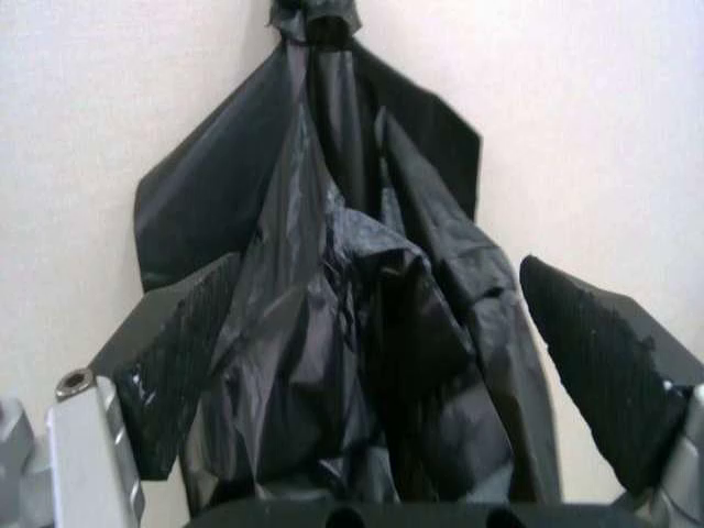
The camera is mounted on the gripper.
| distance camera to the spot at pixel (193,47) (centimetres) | 24.1 |
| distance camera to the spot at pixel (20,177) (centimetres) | 22.0 |
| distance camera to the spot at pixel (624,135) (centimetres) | 44.0 |
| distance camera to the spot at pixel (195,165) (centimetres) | 23.3 |
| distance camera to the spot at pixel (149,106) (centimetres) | 23.9 |
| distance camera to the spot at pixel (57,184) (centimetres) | 22.8 |
